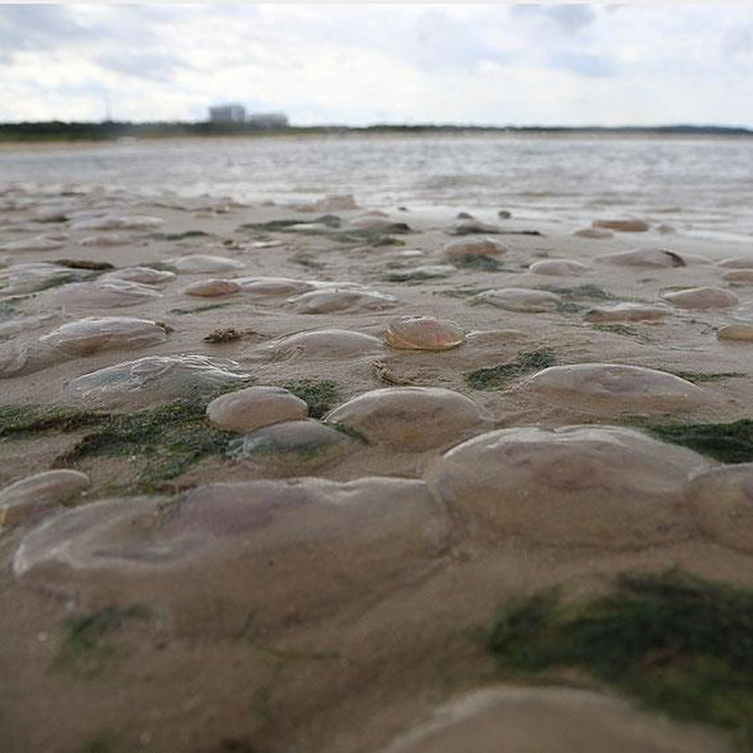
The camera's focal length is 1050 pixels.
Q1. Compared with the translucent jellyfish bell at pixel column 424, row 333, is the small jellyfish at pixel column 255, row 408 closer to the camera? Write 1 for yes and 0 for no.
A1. 1

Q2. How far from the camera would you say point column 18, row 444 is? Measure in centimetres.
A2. 93.5 centimetres

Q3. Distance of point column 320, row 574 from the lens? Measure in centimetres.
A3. 73.7 centimetres

